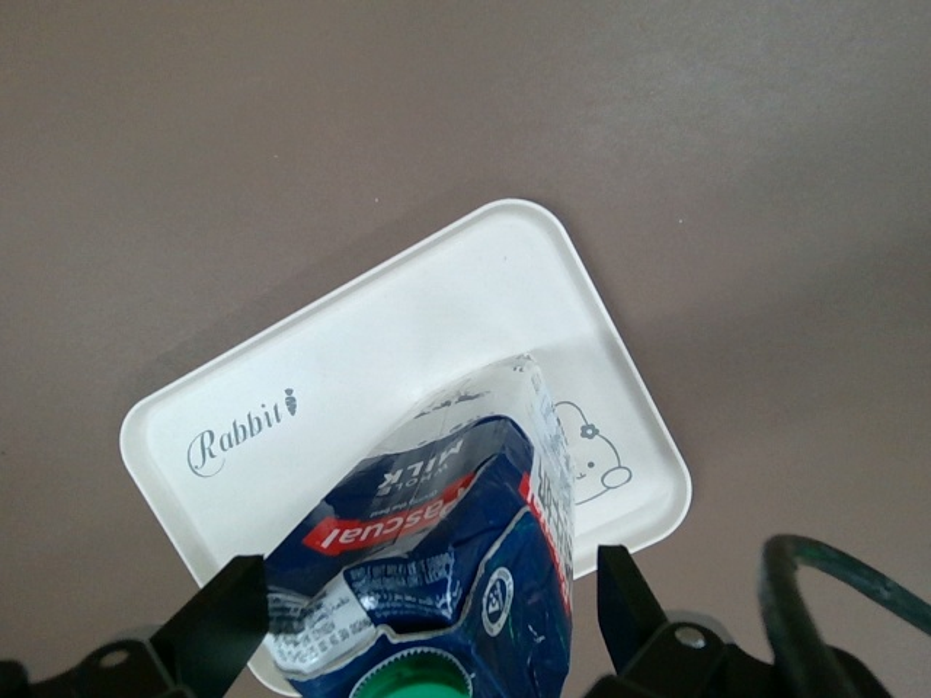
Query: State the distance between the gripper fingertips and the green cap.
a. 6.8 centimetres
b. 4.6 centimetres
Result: b
